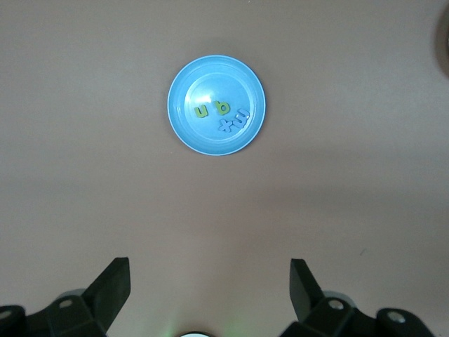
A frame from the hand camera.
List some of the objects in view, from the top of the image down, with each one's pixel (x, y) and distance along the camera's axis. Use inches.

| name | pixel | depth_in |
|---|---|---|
| blue plastic plate | [216, 104] | 22.3 |
| green letter | [224, 108] | 22.3 |
| green letter | [201, 114] | 22.5 |

